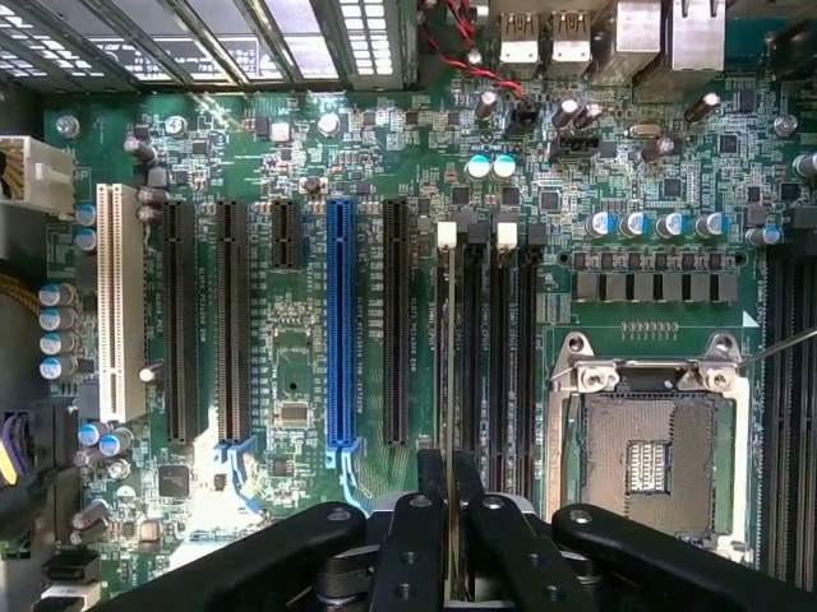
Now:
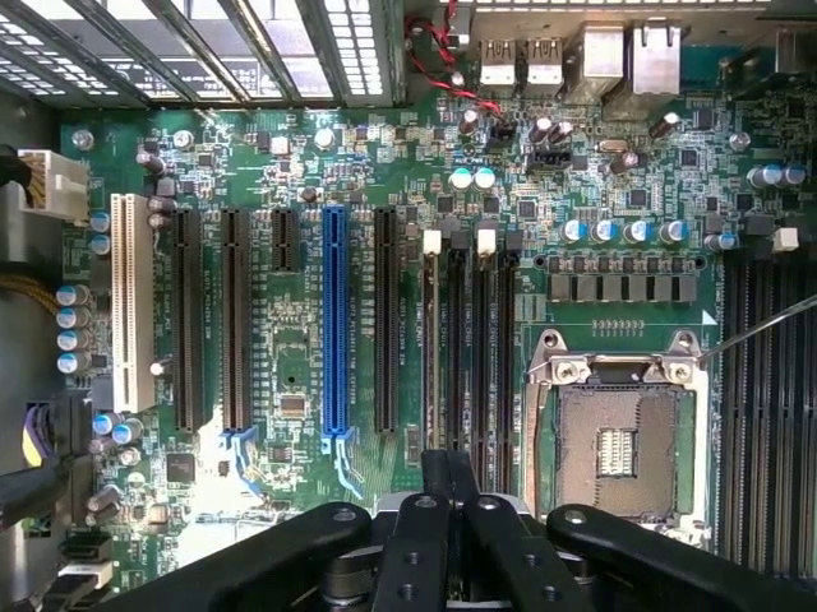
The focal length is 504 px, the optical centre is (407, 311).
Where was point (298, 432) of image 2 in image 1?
[300, 444]
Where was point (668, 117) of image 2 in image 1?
[707, 99]
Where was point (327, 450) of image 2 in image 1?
[332, 464]
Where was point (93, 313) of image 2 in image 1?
[80, 313]
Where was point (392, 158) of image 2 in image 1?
[402, 145]
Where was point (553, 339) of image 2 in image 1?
[578, 343]
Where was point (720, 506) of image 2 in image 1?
[762, 526]
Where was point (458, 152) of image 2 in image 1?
[475, 138]
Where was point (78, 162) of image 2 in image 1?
[62, 150]
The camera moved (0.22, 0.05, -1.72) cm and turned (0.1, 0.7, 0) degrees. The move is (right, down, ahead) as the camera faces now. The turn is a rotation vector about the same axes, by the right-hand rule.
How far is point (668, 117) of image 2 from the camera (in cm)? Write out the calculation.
Same point in image 1: (707, 99)
Lens distortion: small
Without the rotation = (707, 99) rotated by (-0.1, -0.7, 0) degrees = (699, 102)
Shift in x = 699 - 668 = 31 px
Pixels from centre = 699 - 407 = 292 px
Depth = (focal length × move right - pixels from centre × move ahead) / shift = (504 × 0.22 - 292 × (-1.72)) / 31 = (110.88 - (-502.24)) / 31 = 613.12 / 31 = 19.8 cm
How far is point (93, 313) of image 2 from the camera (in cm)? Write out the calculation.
Same point in image 1: (80, 313)
Lens distortion: small
Without the rotation = (80, 313) rotated by (-0.1, -0.7, 0) degrees = (71, 314)
Shift in x = 71 - 93 = -22 px
Pixels from centre = 71 - 407 = -336 px
Depth = (focal length × move right - pixels from centre × move ahead) / shift = (504 × 0.22 - (-336) × (-1.72)) / (-22) = (110.88 - 577.92) / (-22) = -467.04 / (-22) = 21.2 cm
